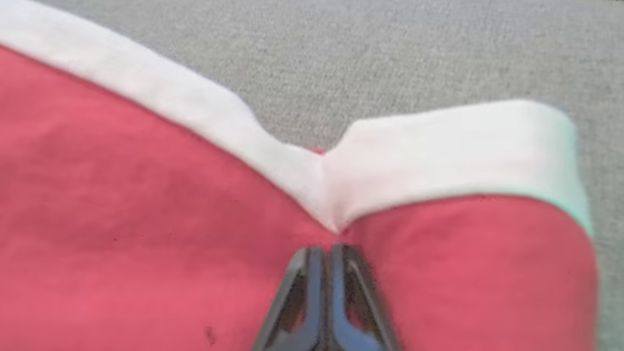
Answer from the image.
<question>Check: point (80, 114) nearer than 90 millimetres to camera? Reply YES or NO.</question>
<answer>NO</answer>
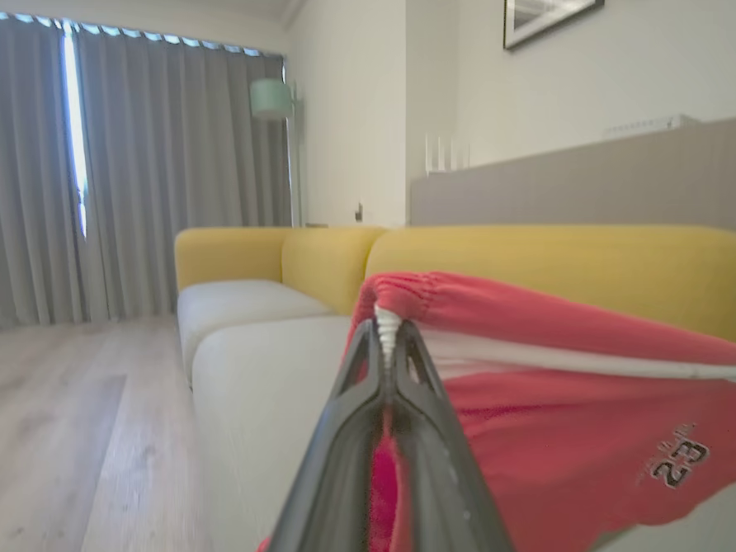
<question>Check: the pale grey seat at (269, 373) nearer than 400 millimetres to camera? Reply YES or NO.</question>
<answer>NO</answer>
